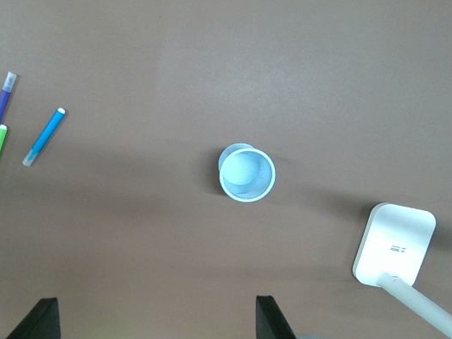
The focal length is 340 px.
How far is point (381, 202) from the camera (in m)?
0.639
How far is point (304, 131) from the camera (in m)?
0.620
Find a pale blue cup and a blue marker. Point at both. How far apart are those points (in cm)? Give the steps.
Pale blue cup: pixel (248, 172), depth ≈ 62.8 cm
Blue marker: pixel (48, 131), depth ≈ 62.9 cm
Difference in the image plane ≈ 38.4 cm
Depth difference = 62.9 - 62.8 = 0.1 cm
Distance = sqrt(difference in the image plane^2 + depth difference^2) = sqrt(38.4^2 + 0.1^2) = 38.4 cm
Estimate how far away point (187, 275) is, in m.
0.685
